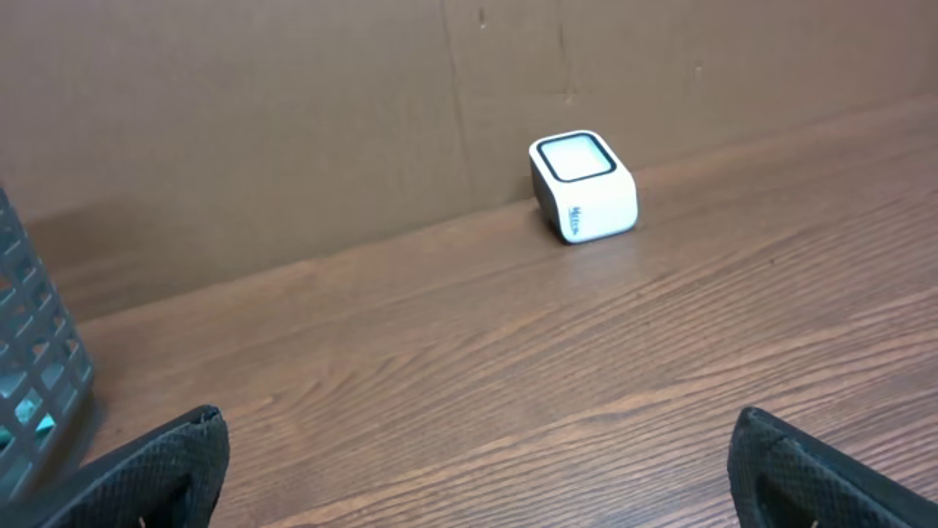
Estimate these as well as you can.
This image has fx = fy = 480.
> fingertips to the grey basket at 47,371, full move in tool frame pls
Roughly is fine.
left 29 cm, down 14 cm, forward 19 cm
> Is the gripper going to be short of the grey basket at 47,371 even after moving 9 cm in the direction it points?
yes
